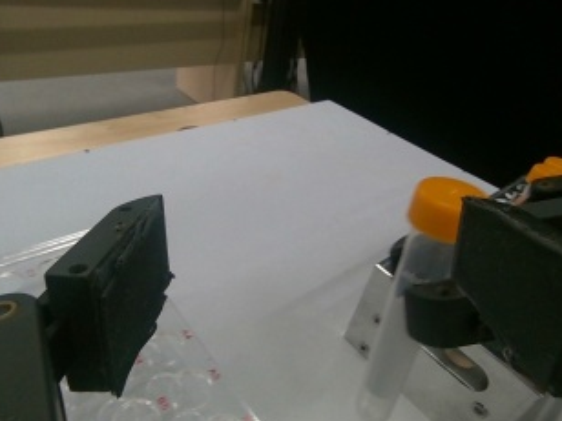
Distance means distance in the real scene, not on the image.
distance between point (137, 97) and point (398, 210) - 2.125 m
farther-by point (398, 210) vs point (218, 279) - 0.124 m
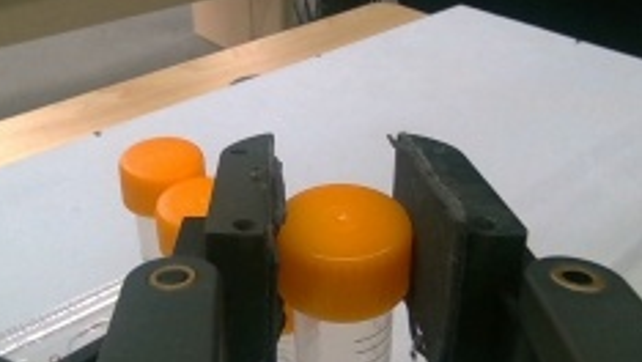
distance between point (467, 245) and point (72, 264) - 0.251 m
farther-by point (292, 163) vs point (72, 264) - 0.083 m
